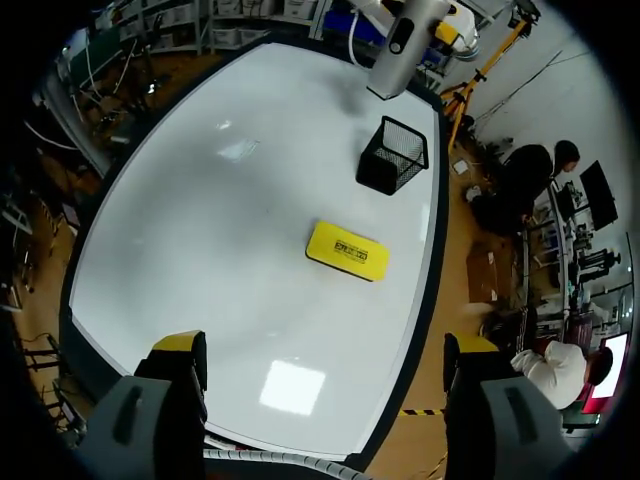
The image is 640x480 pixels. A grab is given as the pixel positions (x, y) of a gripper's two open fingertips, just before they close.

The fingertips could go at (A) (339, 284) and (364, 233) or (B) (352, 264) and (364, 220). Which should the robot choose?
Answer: A

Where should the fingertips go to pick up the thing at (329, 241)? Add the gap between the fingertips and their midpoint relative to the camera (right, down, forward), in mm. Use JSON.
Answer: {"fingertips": [[336, 285], [347, 224]], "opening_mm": 89, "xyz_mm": [24, 13, 290]}

